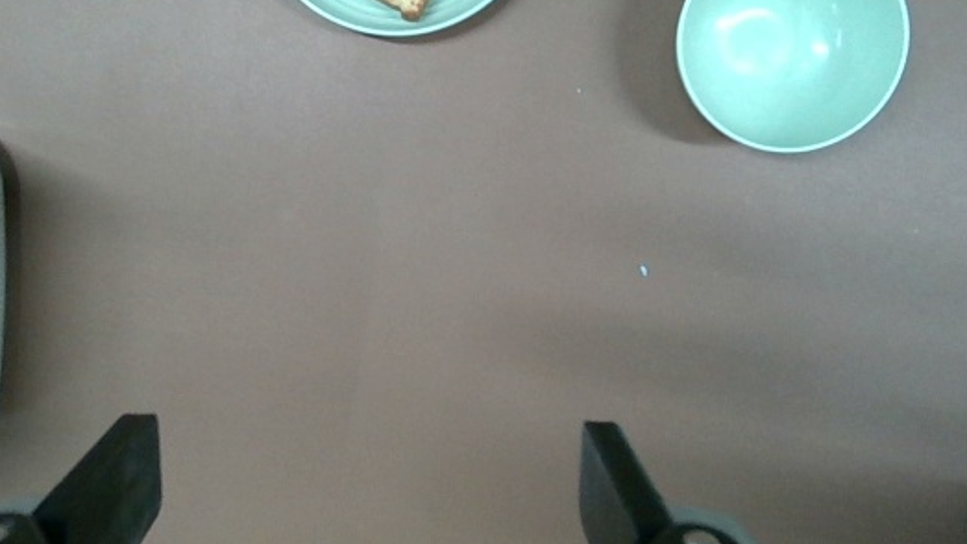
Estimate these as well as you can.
<question>For a straight-on approach to the pale green bowl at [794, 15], what lateral and vertical repositioning does the gripper need first (cm)?</question>
<answer>right: 25.6 cm; up: 14.9 cm</answer>
<question>Along the approach direction, how far must the gripper still advance to reach the pale green bowl (cm)?</question>
<answer>31.5 cm</answer>
